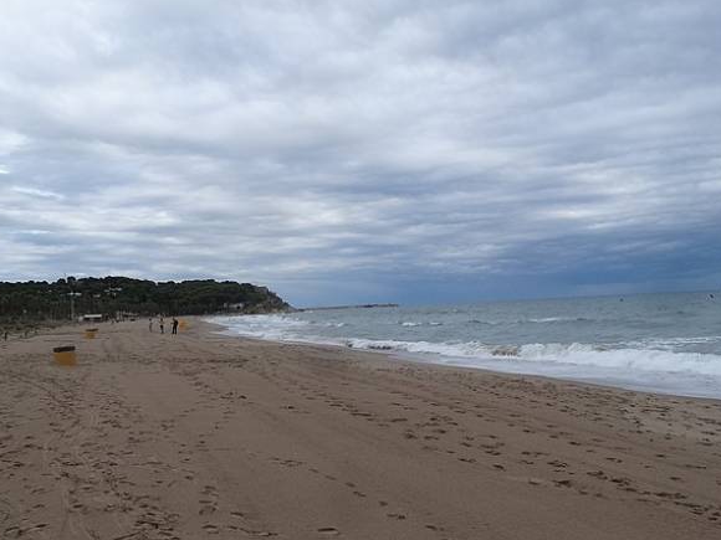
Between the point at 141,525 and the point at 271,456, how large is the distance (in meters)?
2.46

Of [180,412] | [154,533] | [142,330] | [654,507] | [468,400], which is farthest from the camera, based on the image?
[142,330]

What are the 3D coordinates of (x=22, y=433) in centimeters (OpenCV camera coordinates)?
(-477, 233, 818)

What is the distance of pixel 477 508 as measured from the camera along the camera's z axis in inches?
211

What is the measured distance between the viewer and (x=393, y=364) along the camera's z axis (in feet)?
65.9

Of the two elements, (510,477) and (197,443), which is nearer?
(510,477)

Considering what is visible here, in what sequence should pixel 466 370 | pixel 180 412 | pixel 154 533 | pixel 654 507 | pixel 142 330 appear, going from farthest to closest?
pixel 142 330
pixel 466 370
pixel 180 412
pixel 654 507
pixel 154 533

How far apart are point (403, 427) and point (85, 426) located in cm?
474

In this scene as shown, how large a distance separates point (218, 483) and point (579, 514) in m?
3.34

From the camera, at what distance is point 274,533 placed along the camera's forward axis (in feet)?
15.0

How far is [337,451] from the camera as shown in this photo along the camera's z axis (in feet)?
24.1

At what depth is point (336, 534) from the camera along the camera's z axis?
4.61 meters

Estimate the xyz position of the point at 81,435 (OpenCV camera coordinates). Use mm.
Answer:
(-3878, 2305, 8090)

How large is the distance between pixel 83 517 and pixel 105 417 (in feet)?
16.3

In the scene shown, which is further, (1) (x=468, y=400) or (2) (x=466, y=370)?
(2) (x=466, y=370)

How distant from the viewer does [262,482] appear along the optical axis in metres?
5.95

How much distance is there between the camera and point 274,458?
272 inches

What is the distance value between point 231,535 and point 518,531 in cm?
224

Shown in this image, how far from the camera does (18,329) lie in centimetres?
6013

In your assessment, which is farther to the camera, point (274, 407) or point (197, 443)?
point (274, 407)

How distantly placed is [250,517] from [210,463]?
6.03ft

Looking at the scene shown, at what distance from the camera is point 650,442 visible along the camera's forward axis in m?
8.35

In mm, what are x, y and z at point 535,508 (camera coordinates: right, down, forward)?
(1524, 2106, 5390)
